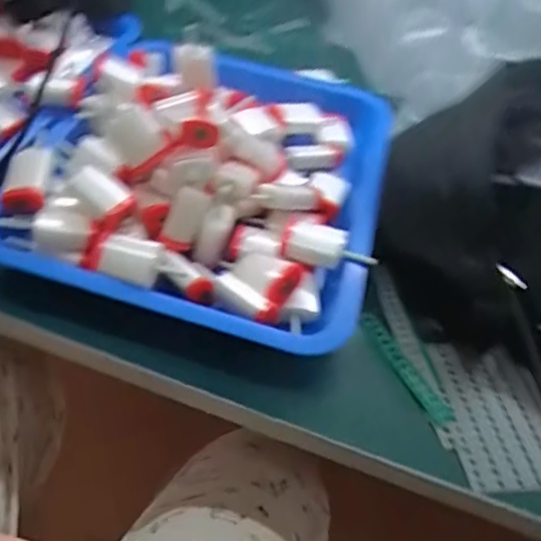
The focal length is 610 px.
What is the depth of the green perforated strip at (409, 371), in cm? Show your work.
Edges: (362, 313), (447, 423)
Real span ≈ 9.2 cm
Span in pixels = sqrt((447 - 362)^2 + (423 - 313)^2) = 139 px
Distance = focal length * real span / span in pixels = 610 * 9.2 / 139 = 40.4 cm
